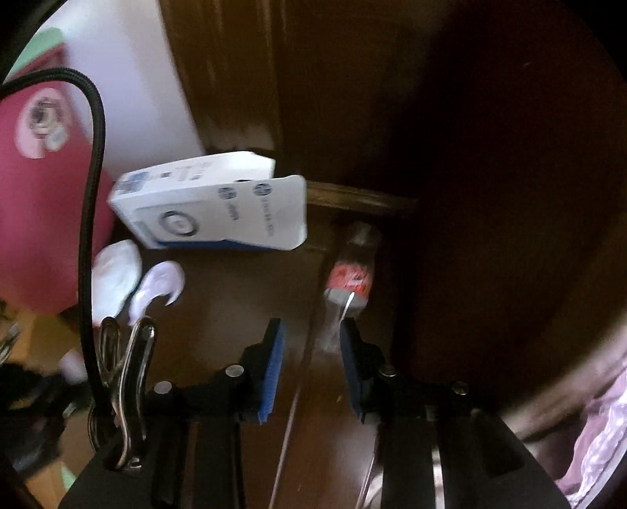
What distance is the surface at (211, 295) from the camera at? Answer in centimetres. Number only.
19.3

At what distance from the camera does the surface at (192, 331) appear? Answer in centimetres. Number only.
18.0

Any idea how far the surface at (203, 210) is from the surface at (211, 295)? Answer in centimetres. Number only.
7.2

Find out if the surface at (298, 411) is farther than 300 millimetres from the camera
No.

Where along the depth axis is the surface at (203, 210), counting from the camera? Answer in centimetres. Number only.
17.2

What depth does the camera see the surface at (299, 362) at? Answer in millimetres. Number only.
171

